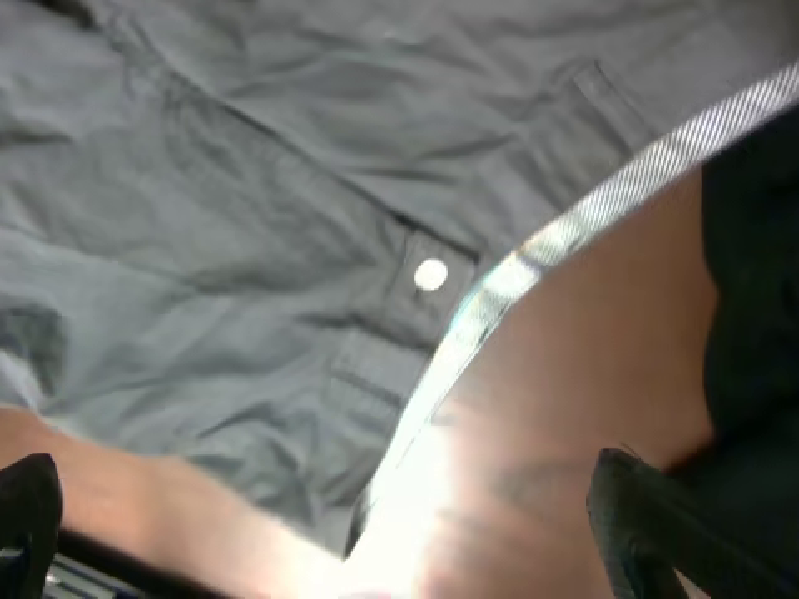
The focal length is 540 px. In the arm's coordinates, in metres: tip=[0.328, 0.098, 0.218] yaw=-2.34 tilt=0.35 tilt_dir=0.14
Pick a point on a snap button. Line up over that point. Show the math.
Snap button: pixel (431, 273)
Going straight down, the gripper lands at: (432, 275)
Error right in the picture ≈ -0.001 m
Error up in the picture ≈ 0.002 m
Picture right, in the arm's axes = (cos(yaw), sin(yaw)) = (cos(-2.34), sin(-2.34)) = (-0.696, -0.718)
Picture up, in the arm's axes = (-sin(yaw), cos(yaw)) = (0.718, -0.696)
Move = error right × picture right + error up × picture up = -0.001 × (-0.696, -0.718) + 0.002 × (0.718, -0.696) = (0.002, -0.001) m
Goal = tip + move = (0.328, 0.098) + (0.002, -0.001) = (0.330, 0.097) m
Distance to move = √(0.002² + (-0.001)²) = 0.002 m
Lined up before moving (within 0.02 m)? 0.002 < 0.02, so yes
